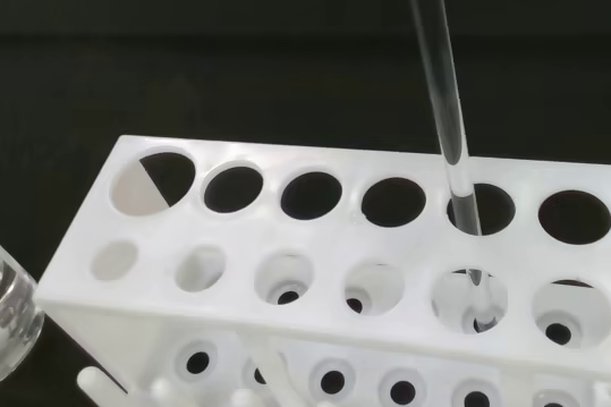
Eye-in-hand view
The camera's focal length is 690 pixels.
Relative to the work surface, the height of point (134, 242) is 8.7 centimetres.
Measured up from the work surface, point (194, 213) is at 8.7 centimetres.
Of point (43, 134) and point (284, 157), point (284, 157) is higher.
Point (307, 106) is 0.0 centimetres above the work surface.
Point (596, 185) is 8.7 centimetres above the work surface.
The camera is 27.0 centimetres above the work surface.
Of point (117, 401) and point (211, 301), point (211, 301) is higher.
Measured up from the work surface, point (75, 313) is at 7.7 centimetres.
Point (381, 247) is 8.7 centimetres above the work surface.
